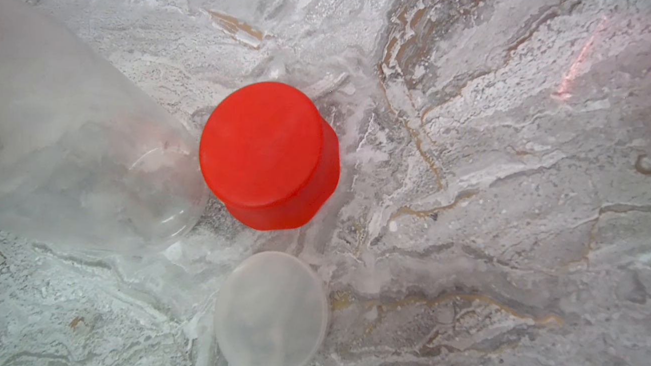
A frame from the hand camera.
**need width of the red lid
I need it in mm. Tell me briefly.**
Around 61 mm across.

